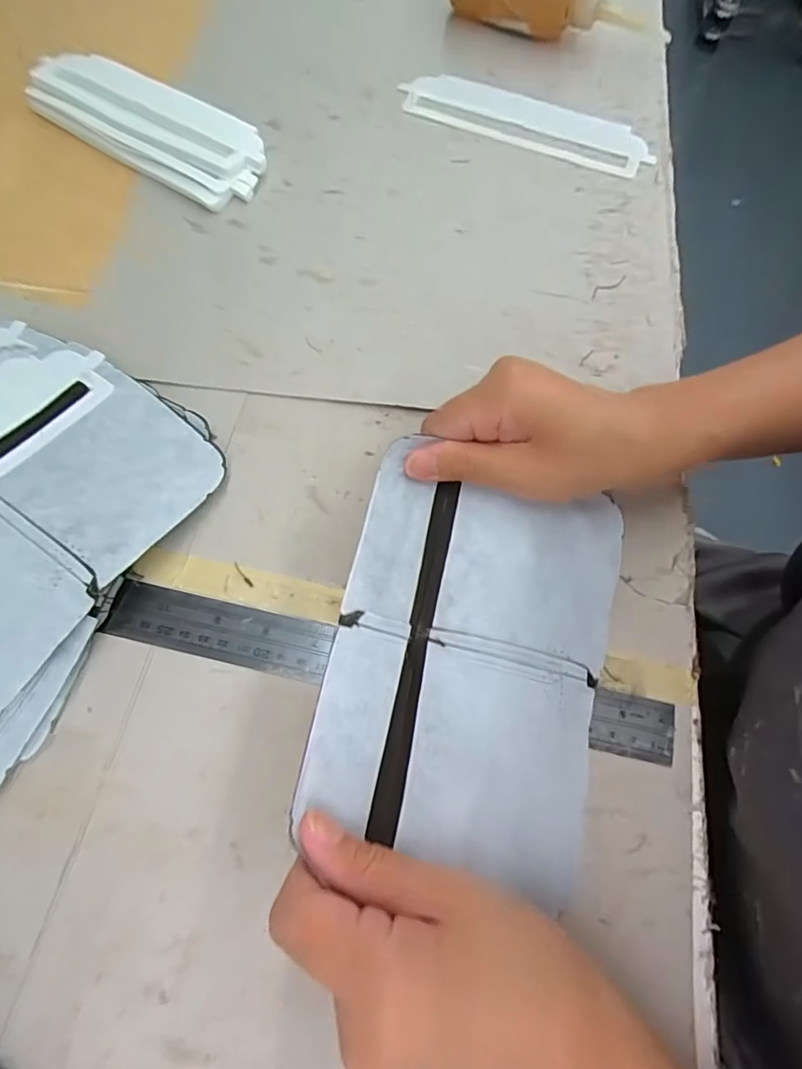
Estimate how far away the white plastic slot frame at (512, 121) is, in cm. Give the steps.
Opposite edges: (399, 87), (657, 162)
Actual span: about 20.1 cm
Apparent span = sqrt((657 - 399)^2 + (162 - 87)^2) = 269 px
Focal length: about 550 px
Distance from the camera = focal length * actual span / apparent span = 550 * 20.1 / 269 = 41.1 cm
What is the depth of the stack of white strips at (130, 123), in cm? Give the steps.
Opposite edges: (31, 68), (259, 182)
Actual span: about 18.1 cm
Apparent span = sqrt((259 - 31)^2 + (182 - 68)^2) = 255 px
Distance from the camera = focal length * actual span / apparent span = 550 * 18.1 / 255 = 39.0 cm
